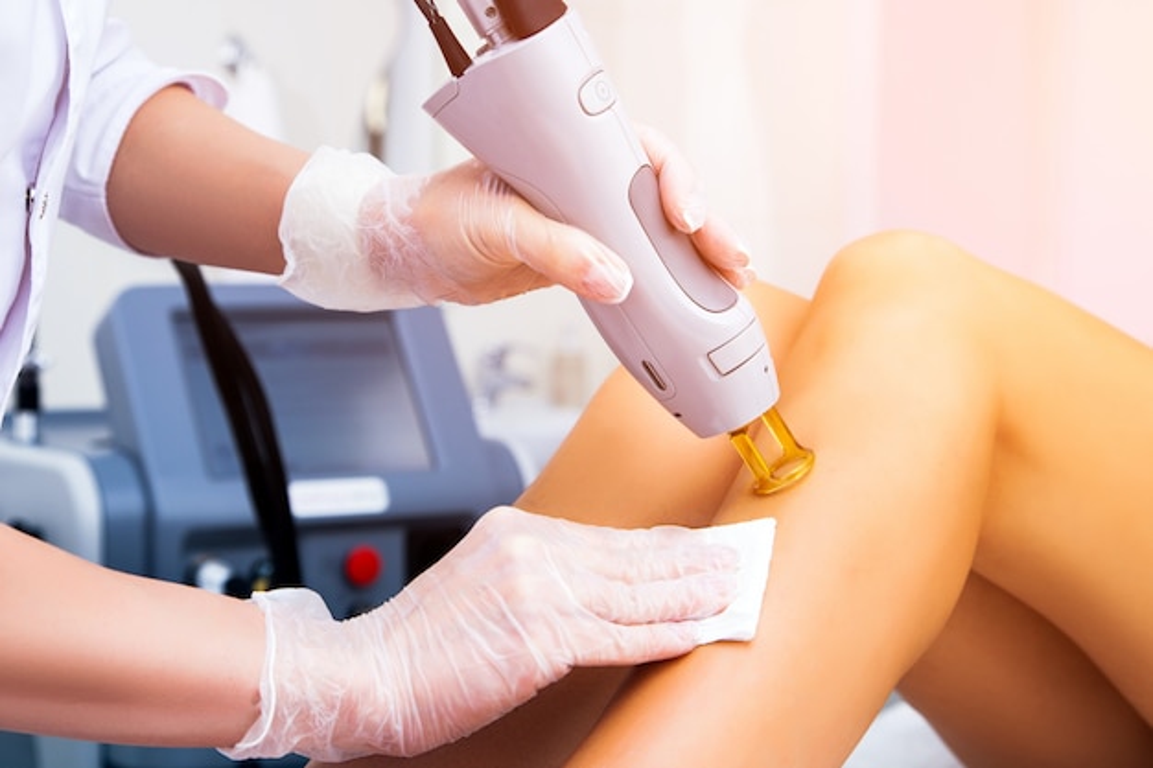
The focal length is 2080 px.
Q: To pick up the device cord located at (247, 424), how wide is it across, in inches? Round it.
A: 1 in.
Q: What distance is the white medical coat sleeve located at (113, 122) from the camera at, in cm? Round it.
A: 101 cm.
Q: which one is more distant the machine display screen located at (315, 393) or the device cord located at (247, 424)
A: The machine display screen.
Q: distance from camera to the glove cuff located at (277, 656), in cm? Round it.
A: 81 cm.
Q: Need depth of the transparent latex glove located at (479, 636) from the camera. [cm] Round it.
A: 83 cm.
